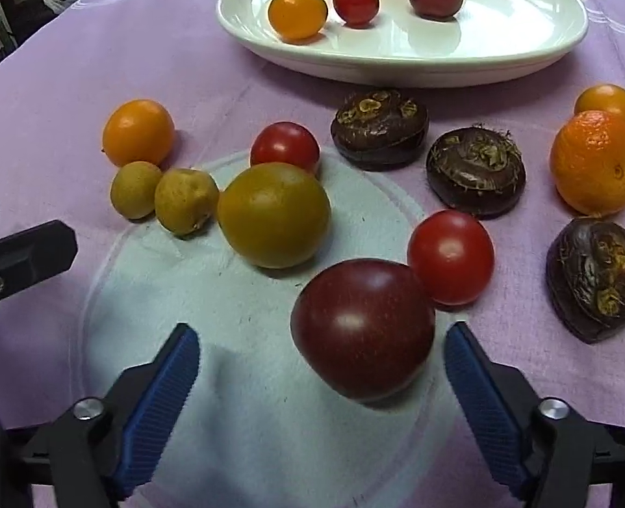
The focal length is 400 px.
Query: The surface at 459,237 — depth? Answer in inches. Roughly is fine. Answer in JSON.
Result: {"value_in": 5}
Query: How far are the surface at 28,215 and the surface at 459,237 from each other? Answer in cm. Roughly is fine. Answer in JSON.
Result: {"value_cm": 23}
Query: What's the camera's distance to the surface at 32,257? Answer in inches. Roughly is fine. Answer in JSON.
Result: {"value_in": 4}
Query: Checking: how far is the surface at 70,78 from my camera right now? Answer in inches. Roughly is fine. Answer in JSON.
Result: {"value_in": 11}
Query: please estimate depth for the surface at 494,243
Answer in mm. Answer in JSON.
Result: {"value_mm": 143}
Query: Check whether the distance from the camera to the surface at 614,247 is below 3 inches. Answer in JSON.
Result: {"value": false}
